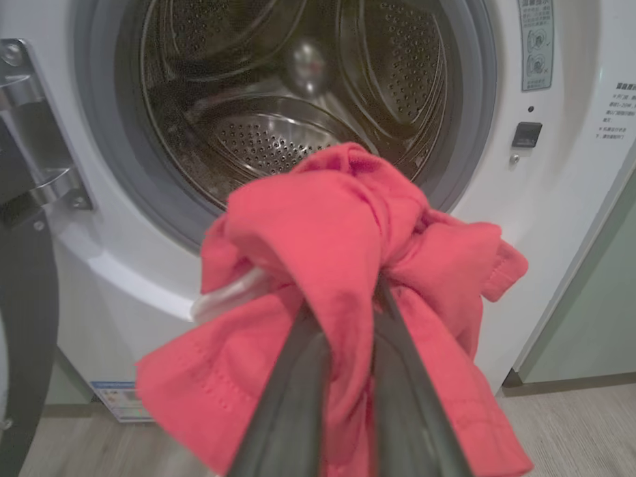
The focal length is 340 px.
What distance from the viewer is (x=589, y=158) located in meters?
0.273

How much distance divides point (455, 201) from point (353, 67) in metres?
0.376

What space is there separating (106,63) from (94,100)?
0.108ft

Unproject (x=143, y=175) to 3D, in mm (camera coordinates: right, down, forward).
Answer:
(-155, -56, 317)

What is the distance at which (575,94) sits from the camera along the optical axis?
0.819 ft

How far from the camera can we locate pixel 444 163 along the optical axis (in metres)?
0.311

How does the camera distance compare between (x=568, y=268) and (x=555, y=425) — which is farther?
(x=555, y=425)

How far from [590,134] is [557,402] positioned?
1.782 feet

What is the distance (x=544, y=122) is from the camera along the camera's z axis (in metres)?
0.272

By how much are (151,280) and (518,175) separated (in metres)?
0.400

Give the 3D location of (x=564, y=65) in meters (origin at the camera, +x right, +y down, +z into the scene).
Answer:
(0.198, -0.141, 0.243)

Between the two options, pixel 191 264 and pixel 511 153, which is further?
pixel 191 264

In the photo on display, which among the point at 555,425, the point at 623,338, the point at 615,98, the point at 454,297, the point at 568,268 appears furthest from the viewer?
the point at 555,425

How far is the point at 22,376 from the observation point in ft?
0.931

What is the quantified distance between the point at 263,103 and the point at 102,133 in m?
0.380

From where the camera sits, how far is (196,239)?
1.182 feet

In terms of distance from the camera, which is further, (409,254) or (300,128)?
(300,128)

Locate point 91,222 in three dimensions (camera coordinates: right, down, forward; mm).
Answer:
(-218, -16, 349)

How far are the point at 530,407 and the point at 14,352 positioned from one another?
0.714m

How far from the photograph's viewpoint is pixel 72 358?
18.11 inches

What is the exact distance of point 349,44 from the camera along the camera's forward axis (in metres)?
0.559

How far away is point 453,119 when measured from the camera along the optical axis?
29.7 cm

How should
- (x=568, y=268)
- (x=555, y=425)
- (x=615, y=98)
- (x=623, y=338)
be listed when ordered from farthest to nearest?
(x=555, y=425) > (x=623, y=338) > (x=568, y=268) > (x=615, y=98)
